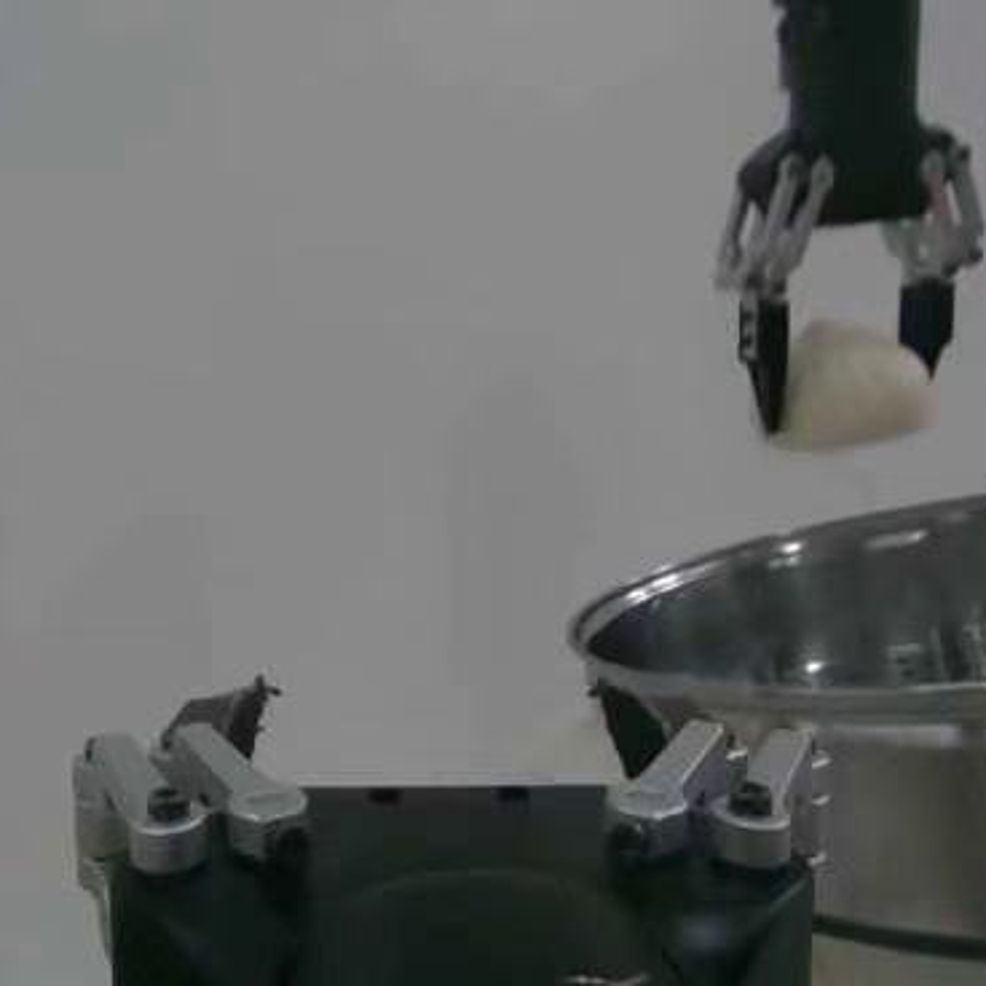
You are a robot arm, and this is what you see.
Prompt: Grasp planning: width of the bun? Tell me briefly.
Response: About 64 mm, judging by the image.

